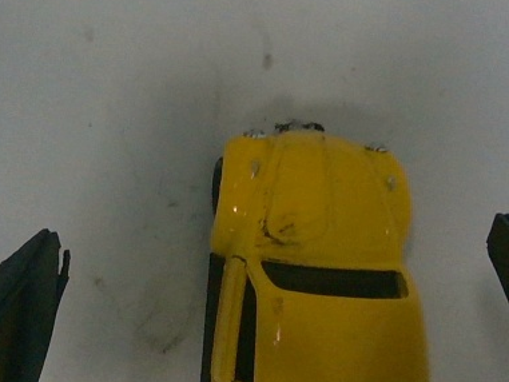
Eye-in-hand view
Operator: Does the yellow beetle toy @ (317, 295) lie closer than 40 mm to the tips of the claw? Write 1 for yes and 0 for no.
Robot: 1
